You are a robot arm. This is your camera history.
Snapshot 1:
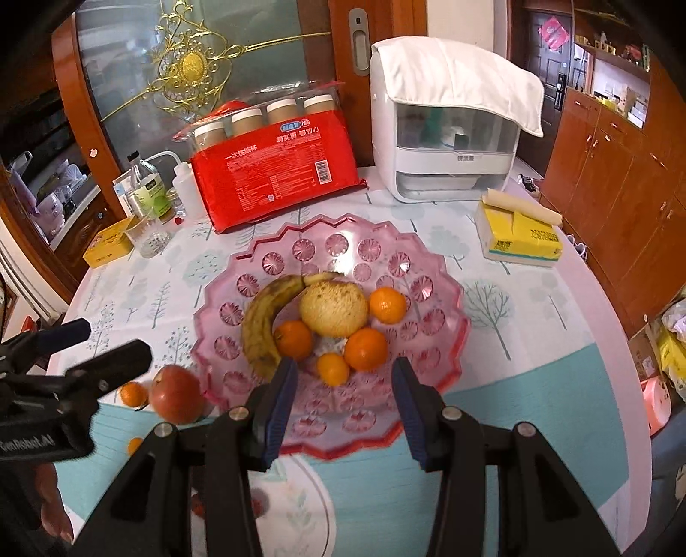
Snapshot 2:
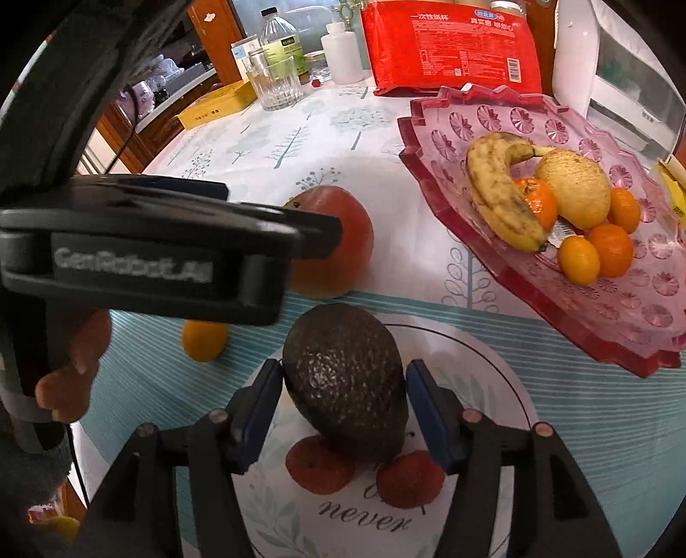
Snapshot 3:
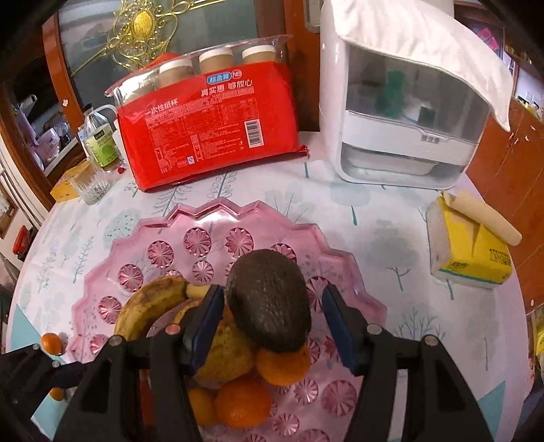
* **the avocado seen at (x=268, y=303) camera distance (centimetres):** 11.1
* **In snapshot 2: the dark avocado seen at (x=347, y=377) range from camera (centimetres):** 10.4
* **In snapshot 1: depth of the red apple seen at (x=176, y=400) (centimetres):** 21.5
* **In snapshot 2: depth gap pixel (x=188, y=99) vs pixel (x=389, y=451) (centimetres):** 87.2
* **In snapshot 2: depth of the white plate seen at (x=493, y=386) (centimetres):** 12.8
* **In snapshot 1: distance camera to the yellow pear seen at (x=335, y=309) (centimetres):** 25.5
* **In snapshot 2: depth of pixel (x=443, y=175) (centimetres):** 14.7
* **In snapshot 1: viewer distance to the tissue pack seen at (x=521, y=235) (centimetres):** 31.0
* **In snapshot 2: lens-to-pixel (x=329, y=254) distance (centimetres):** 11.3
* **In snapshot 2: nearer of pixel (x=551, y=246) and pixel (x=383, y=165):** pixel (x=551, y=246)
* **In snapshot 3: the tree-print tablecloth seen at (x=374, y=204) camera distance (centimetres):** 26.2
